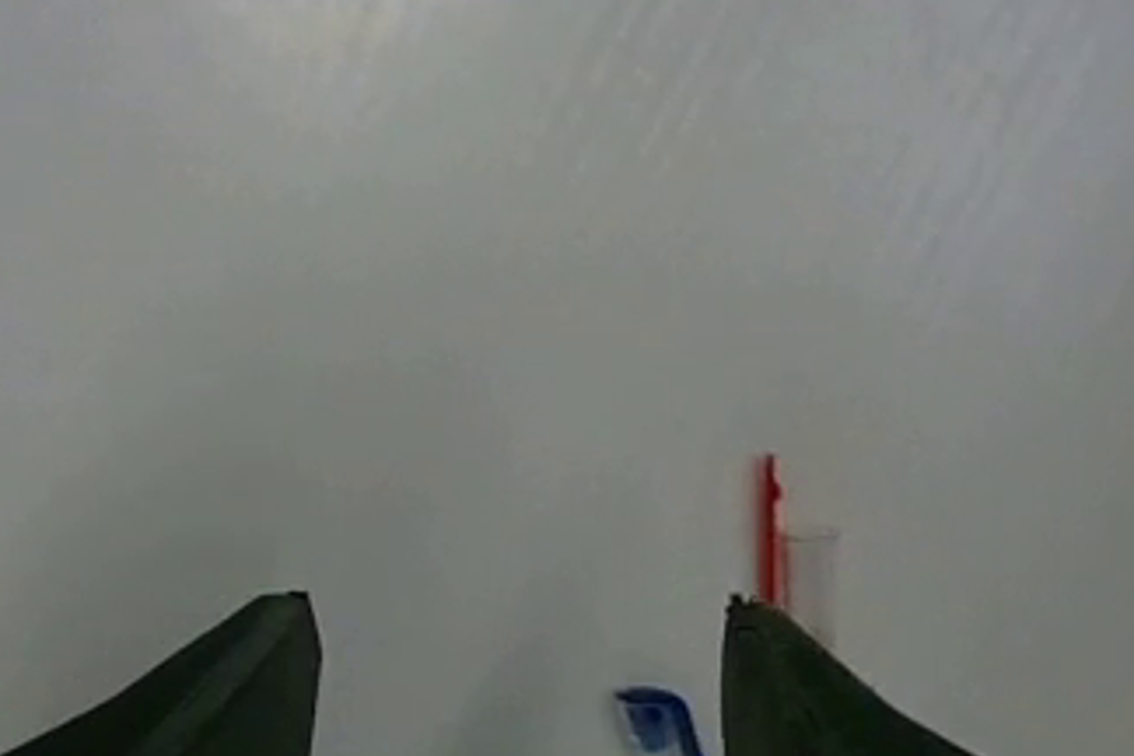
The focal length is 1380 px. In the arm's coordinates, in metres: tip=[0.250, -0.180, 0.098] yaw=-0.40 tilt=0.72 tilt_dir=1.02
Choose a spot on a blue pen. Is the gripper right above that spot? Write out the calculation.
Blue pen: pixel (663, 722)
Going straight down, the gripper lands at: (458, 475)
Gap right in the picture ≈ 0.038 m
Gap up in the picture ≈ -0.049 m
Picture right, in the arm's axes = (cos(yaw), sin(yaw)) = (cos(-0.40), sin(-0.40)) = (0.921, -0.389)
Picture up, in the arm's axes = (-sin(yaw), cos(yaw)) = (0.389, 0.921)
Move = gap right * picture right + gap up * picture up = 0.038 * (0.921, -0.389) + (-0.049) * (0.389, 0.921) = (0.016, -0.060) m
Goal = tip + move = (0.250, -0.180) + (0.016, -0.060) = (0.266, -0.240) m
Distance to move = sqrt(0.016^2 + (-0.060)^2) = 0.062 m
Lined up (within 0.02 m)? 0.062 >= 0.02, so no
